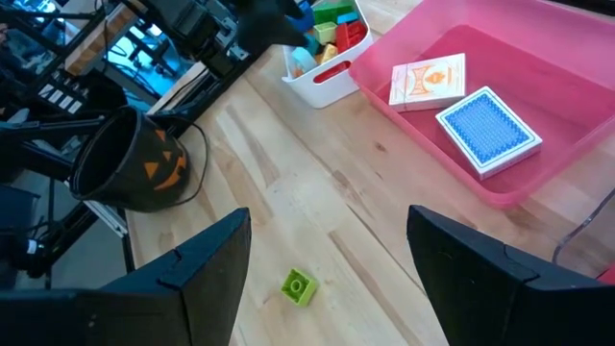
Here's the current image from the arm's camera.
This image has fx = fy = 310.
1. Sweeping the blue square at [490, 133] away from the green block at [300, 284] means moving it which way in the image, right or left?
right
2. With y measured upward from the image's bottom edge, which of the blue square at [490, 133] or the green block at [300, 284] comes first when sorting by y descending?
the blue square
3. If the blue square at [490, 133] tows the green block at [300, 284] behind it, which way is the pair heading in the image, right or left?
right
